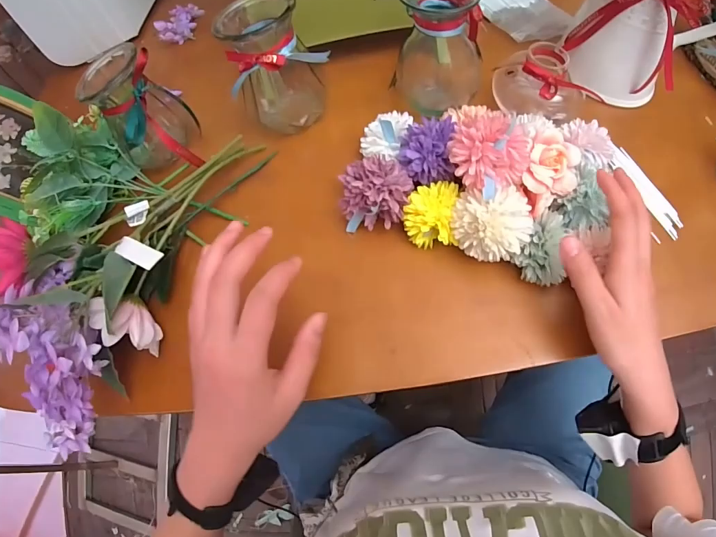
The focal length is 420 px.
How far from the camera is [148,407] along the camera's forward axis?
1.179 feet

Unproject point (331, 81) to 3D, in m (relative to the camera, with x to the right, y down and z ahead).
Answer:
(-0.034, -0.208, 0.439)

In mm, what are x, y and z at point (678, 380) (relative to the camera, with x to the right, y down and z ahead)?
(932, 310, 940)

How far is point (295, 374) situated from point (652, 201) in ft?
1.213

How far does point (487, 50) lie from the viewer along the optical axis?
0.439 meters

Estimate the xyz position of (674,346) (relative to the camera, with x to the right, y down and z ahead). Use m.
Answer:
(0.917, 0.207, 0.964)

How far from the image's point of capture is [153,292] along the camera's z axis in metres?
0.393

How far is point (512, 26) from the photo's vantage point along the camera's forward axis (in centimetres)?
44.1

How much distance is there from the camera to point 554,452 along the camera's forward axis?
0.486 m

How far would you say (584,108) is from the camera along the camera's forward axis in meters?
0.406

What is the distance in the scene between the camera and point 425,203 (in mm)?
338

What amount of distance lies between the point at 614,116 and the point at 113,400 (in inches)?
23.87

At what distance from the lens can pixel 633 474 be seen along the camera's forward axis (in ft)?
1.029

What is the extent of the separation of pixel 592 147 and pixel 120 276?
42.8 centimetres

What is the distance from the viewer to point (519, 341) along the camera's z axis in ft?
1.089
